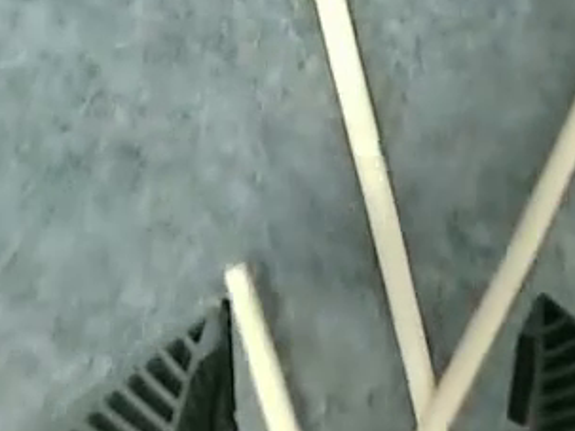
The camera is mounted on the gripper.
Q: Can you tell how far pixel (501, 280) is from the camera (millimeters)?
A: 192 millimeters
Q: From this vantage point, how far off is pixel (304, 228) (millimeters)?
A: 183 millimeters
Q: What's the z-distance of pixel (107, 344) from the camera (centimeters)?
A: 17.9 centimeters
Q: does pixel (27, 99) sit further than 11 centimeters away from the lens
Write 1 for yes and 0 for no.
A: 1
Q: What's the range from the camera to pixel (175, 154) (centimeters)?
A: 17.7 centimeters
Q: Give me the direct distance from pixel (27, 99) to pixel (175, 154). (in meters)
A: 0.030 meters
